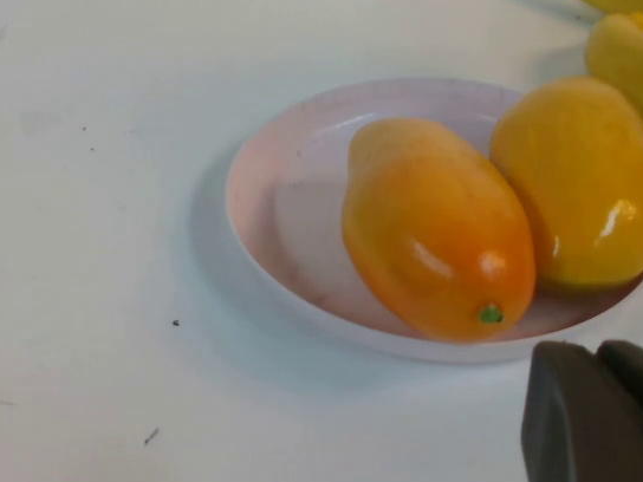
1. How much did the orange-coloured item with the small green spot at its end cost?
The photo can't tell me what it cost.
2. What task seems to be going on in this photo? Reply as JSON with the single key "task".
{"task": "picking up or placing fruit at a plate with a gripper"}
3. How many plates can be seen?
One plate
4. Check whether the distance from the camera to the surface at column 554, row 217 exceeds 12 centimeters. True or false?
True.
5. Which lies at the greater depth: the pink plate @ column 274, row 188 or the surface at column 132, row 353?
The pink plate @ column 274, row 188.
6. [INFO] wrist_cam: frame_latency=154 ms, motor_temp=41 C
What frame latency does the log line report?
154 ms
